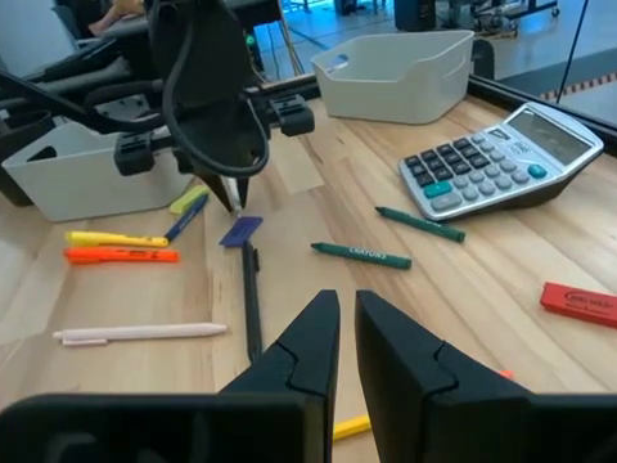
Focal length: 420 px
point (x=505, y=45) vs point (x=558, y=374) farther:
point (x=505, y=45)
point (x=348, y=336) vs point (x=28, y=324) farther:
point (x=28, y=324)
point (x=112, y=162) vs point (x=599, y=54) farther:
point (x=599, y=54)
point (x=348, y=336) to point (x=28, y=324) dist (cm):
28
